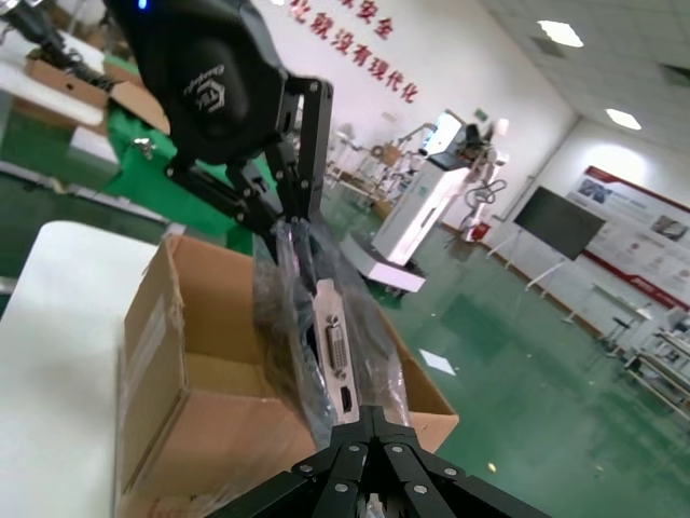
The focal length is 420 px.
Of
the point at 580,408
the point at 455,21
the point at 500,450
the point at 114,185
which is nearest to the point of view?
the point at 114,185

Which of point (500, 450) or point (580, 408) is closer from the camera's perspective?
point (500, 450)

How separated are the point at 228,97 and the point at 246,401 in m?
0.218

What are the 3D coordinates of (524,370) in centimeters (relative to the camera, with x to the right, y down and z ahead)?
(158.4, 97.4, 375.9)

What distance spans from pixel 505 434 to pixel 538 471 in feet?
0.834

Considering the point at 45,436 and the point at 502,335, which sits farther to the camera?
the point at 502,335

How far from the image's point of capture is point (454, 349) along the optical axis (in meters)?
3.305

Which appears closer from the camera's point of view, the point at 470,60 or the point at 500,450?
the point at 500,450

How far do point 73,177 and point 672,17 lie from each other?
19.668 feet

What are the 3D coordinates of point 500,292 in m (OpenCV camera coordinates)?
(2.201, 0.449, 6.052)

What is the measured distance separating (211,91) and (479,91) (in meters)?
8.049

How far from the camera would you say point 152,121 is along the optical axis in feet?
4.494

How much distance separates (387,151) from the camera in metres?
6.381

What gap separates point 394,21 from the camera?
6.383 meters

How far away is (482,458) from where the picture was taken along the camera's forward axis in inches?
86.12

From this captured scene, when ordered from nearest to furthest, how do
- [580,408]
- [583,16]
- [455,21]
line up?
[580,408] < [583,16] < [455,21]

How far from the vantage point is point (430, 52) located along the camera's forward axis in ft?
22.267

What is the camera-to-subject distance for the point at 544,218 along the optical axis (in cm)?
732.5

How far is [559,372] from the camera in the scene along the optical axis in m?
4.264

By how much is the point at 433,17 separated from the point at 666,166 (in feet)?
14.304

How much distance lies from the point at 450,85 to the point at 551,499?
21.463 feet

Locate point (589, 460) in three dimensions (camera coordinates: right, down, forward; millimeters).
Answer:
(1661, 1363, 2868)

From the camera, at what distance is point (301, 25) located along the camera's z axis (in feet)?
19.536
